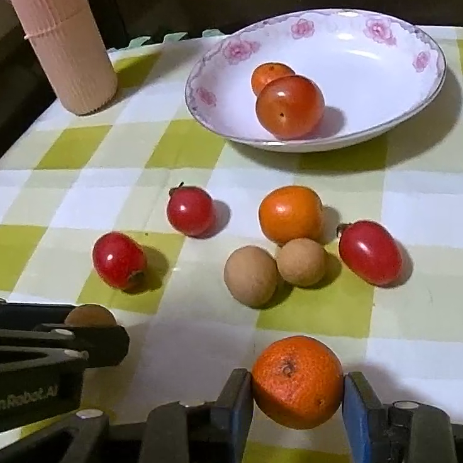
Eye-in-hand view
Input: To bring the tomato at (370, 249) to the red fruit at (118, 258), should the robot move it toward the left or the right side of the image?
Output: left
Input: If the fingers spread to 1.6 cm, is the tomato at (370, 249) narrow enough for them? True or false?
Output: false
